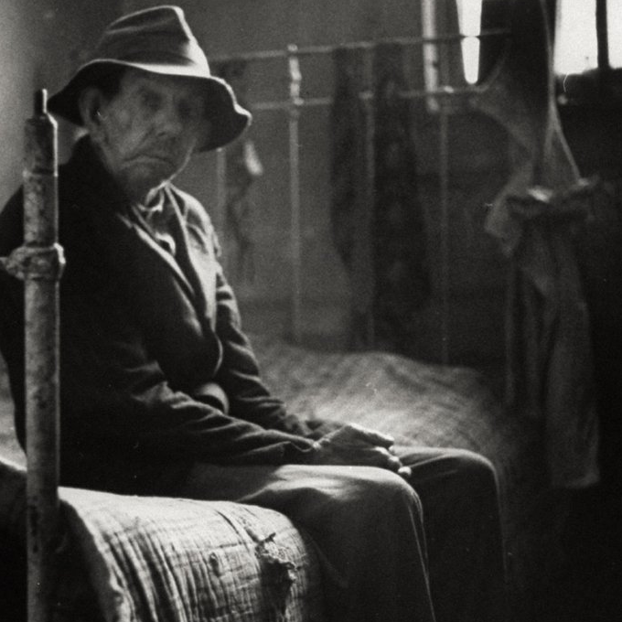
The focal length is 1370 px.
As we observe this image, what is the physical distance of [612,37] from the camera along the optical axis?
13.3 feet

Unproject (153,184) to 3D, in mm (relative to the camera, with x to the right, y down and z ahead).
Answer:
(-268, -215, 2332)

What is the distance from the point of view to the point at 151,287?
2.30 metres

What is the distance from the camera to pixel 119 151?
7.60ft

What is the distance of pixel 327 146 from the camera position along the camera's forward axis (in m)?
4.39

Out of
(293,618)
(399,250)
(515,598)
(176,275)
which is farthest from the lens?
(399,250)

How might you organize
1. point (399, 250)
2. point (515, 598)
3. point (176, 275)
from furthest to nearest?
point (399, 250)
point (515, 598)
point (176, 275)

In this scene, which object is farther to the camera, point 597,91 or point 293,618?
point 597,91

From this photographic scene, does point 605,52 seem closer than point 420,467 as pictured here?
No

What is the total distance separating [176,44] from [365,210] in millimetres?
1745

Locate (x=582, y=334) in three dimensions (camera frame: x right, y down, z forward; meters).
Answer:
(0.71, 0.06, 3.61)

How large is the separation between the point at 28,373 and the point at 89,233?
0.67 meters

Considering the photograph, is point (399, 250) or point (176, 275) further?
point (399, 250)

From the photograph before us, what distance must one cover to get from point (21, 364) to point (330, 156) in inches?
91.1

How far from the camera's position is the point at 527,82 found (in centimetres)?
368

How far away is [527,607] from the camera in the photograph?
3331mm

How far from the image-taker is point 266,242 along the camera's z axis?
4.42 metres

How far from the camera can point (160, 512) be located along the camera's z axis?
1.82m

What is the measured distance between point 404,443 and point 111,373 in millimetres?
1058

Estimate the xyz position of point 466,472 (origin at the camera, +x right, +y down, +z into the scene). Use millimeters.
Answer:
(278, 288, 2454)

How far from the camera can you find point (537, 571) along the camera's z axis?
3481 millimetres

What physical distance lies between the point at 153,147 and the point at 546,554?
70.7 inches

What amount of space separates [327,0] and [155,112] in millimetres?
2137
